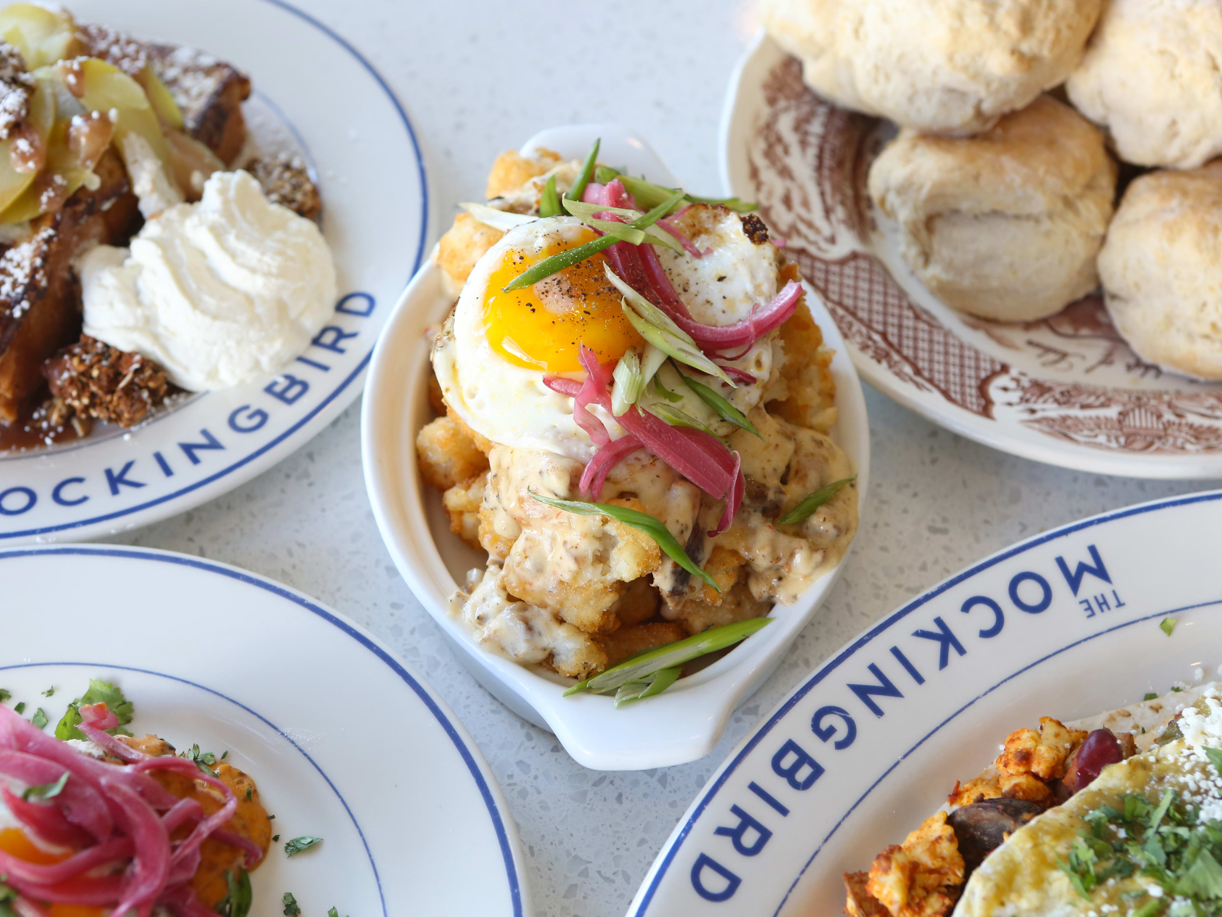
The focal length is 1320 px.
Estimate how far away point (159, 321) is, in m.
0.48
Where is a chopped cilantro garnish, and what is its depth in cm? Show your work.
Position in the image: (95, 698)
Opposite edges: (55, 726), (126, 698)
Apparent span = √((126 − 55)² + (726 − 698)²) = 76 px
Actual span ≈ 2.3 cm
Distance from the camera = focal length × actual span ÷ apparent span = 1320 × 2.3 ÷ 76 = 39.9 cm
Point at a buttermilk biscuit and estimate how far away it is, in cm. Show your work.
Position in the image: (1001, 210)
Opposite edges: (886, 213), (1111, 206)
Apparent span = √((1111 − 886)² + (213 − 206)²) = 225 px
Actual span ≈ 8.5 cm
Distance from the camera = focal length × actual span ÷ apparent span = 1320 × 8.5 ÷ 225 = 49.9 cm
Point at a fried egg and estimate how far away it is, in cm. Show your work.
Position in the image: (594, 318)
Opposite edges: (438, 372), (775, 274)
Apparent span = √((775 − 438)² + (372 − 274)²) = 351 px
Actual span ≈ 10.1 cm
Distance from the camera = focal length × actual span ÷ apparent span = 1320 × 10.1 ÷ 351 = 38.0 cm
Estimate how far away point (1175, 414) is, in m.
0.47
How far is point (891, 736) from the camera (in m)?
0.39
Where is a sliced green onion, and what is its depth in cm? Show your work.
Position in the image: (670, 657)
Opposite edges: (565, 693), (770, 618)
Apparent span = √((770 − 565)² + (693 − 618)²) = 218 px
Actual span ≈ 6.4 cm
Distance from the camera = focal length × actual span ÷ apparent span = 1320 × 6.4 ÷ 218 = 38.8 cm
